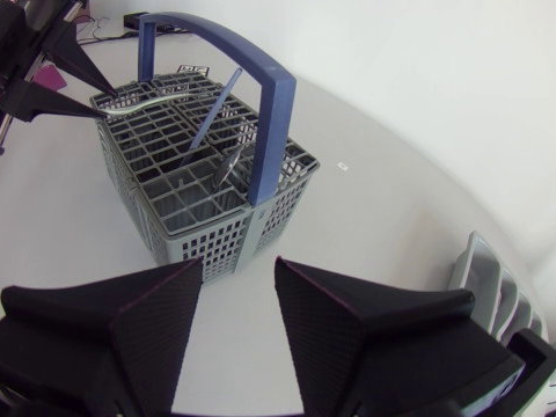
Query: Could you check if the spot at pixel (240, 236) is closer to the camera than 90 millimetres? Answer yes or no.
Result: no
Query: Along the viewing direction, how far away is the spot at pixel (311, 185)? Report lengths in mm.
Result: Its depth is about 392 millimetres.
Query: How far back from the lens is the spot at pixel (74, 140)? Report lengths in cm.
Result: 32.4 centimetres, roughly.
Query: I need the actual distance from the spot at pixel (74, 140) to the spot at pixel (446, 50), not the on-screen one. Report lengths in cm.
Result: About 76.4 centimetres apart.
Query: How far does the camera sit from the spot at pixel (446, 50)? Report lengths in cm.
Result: 42.1 centimetres, roughly.
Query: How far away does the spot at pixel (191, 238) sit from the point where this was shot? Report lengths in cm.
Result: That's 16.2 centimetres.
